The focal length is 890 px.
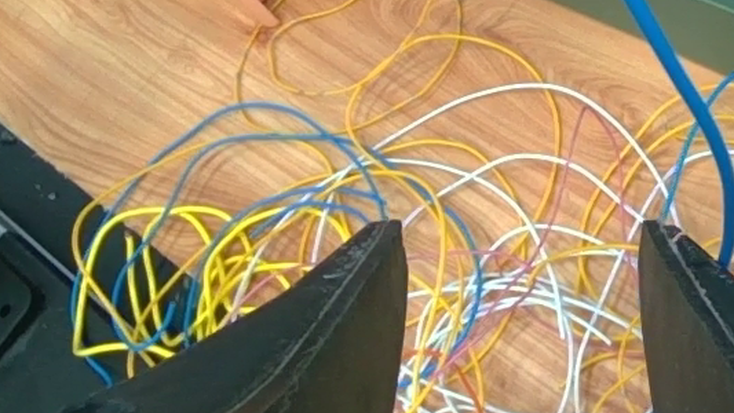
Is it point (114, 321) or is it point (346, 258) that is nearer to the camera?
point (346, 258)

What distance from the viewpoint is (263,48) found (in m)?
0.47

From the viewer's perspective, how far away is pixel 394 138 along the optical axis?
16.27 inches

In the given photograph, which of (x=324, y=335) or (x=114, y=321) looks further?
(x=114, y=321)

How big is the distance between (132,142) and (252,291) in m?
0.12

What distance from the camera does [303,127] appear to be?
0.44 meters

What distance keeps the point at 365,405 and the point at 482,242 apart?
26.3 cm

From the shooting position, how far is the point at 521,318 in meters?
0.36

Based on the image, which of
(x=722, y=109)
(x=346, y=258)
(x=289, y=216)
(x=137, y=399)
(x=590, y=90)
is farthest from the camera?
(x=289, y=216)

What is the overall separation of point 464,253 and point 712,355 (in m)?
0.29

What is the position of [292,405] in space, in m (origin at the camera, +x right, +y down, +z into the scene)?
(-0.006, 0.018, 0.086)

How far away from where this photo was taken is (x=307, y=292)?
0.380 ft

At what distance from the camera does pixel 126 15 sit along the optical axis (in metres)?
0.51

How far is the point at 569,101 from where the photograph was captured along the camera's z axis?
1.264 ft

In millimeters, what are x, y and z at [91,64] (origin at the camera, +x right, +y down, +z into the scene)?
(-146, -78, 508)

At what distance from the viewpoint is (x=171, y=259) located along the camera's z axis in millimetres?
441

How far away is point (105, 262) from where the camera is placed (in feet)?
1.49

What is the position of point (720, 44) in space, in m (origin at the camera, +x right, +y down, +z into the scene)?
(0.141, -0.064, 0.333)

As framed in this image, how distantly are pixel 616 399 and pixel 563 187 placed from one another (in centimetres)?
9.1

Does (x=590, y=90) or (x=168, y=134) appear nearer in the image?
(x=590, y=90)

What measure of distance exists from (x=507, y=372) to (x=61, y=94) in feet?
0.97

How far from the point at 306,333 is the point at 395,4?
1.179 feet

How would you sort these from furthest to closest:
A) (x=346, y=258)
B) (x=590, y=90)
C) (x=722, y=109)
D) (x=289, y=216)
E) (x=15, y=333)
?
(x=15, y=333), (x=289, y=216), (x=590, y=90), (x=722, y=109), (x=346, y=258)
